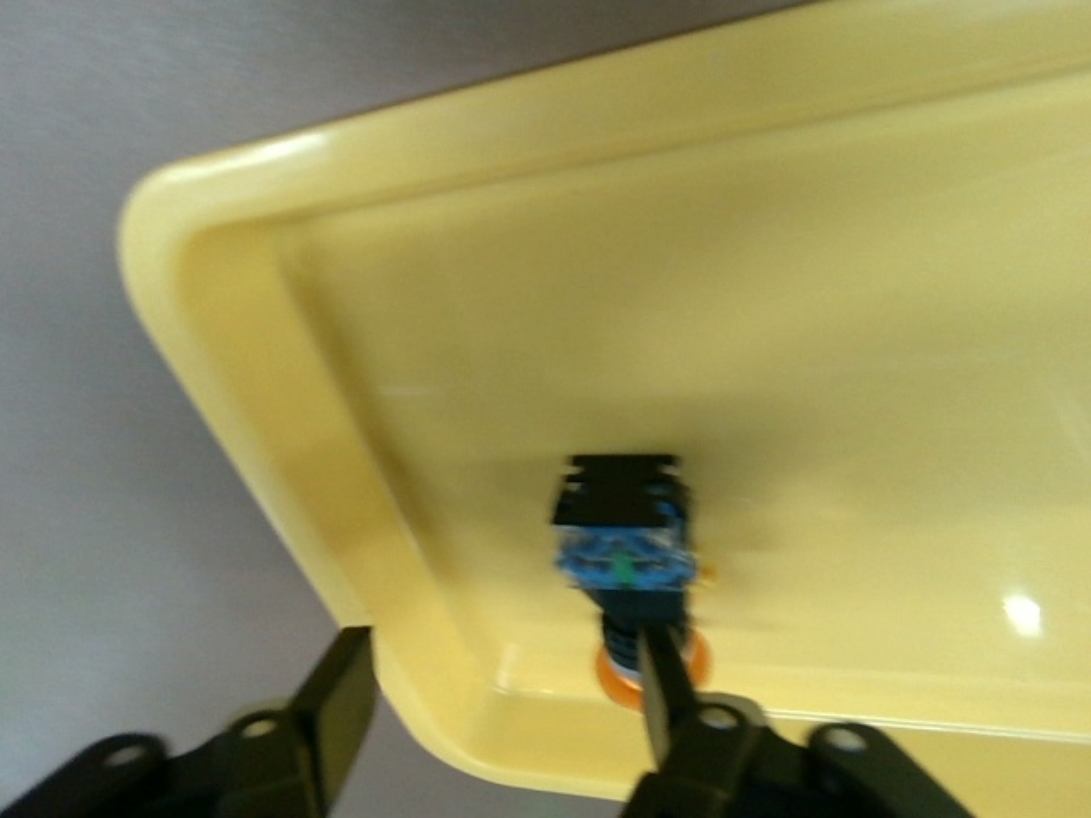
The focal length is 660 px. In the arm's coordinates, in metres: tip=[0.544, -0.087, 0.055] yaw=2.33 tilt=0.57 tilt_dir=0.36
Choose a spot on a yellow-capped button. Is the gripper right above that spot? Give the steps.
Yellow-capped button: pixel (626, 542)
Where the gripper would land: (557, 493)
Error right in the picture ≈ 0.024 m
Error up in the picture ≈ 0.014 m (as if seen from straight overhead; perspective puts the point's pixel below the landing spot)
Picture right, in the arm's axes = (cos(yaw), sin(yaw)) = (cos(2.33), sin(2.33)) = (-0.688, 0.725)
Picture up, in the arm's axes = (-sin(yaw), cos(yaw)) = (-0.725, -0.688)
Move = error right × picture right + error up × picture up = 0.024 × (-0.688, 0.725) + 0.014 × (-0.725, -0.688) = (-0.027, 0.008) m
Target = tip + move = (0.544, -0.087) + (-0.027, 0.008) = (0.517, -0.079) m
Distance to move = √((-0.027)² + 0.008²) = 0.028 m
Lined up (within 0.02 m)? 0.028 ≥ 0.02, so no
